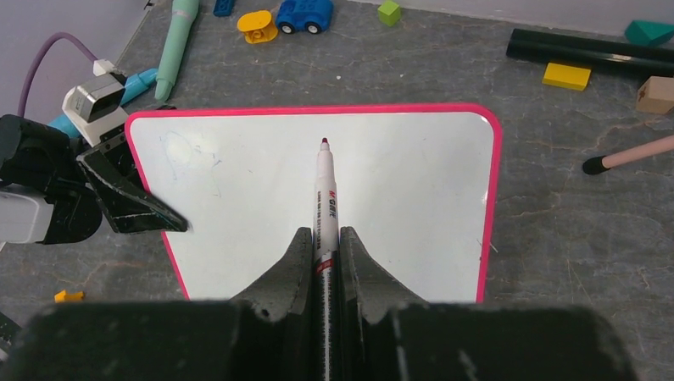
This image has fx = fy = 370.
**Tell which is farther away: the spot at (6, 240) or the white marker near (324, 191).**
The spot at (6, 240)

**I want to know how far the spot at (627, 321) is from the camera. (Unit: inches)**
15.2 in

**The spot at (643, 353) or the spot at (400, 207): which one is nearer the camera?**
The spot at (400, 207)

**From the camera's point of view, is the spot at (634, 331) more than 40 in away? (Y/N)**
N

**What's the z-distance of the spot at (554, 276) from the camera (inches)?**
16.3 in

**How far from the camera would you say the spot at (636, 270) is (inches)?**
15.7 in

